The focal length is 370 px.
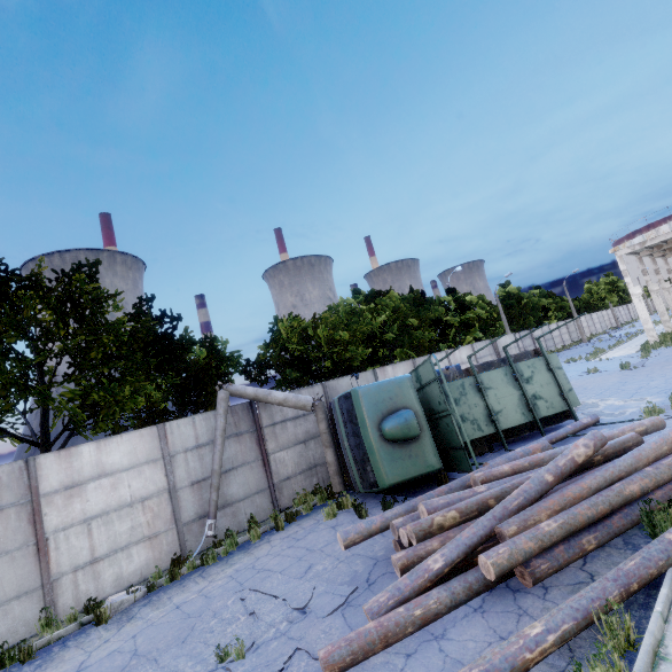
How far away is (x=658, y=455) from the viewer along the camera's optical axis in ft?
23.1

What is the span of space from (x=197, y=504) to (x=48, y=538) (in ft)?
11.1

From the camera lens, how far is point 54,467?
9061mm

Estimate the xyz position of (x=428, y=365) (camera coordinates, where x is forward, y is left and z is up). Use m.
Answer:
(10.98, -2.75, -0.88)

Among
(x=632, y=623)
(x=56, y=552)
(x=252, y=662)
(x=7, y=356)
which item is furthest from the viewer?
(x=7, y=356)

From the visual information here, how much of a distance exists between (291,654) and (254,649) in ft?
2.55

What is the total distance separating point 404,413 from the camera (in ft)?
33.4

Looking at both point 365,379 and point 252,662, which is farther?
point 365,379

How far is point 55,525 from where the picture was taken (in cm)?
879

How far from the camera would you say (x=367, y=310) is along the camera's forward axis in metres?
20.3

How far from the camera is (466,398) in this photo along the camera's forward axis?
12.9m

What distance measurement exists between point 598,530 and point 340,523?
19.6 ft

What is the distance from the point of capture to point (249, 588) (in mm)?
7671

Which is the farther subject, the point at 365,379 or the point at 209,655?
the point at 365,379

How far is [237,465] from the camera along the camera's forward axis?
459 inches

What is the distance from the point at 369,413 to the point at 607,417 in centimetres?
908

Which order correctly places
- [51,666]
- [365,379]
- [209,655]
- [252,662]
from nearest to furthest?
[252,662]
[209,655]
[51,666]
[365,379]

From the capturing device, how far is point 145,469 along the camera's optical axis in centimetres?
1018

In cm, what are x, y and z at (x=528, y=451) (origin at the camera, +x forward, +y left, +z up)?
(870, -449, -270)

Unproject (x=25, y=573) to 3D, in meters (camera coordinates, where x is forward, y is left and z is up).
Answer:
(8.30, 6.91, -5.30)

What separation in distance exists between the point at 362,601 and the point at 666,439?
21.5 ft

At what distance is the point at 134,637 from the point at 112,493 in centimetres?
360

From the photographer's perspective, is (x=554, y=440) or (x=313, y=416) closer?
(x=554, y=440)
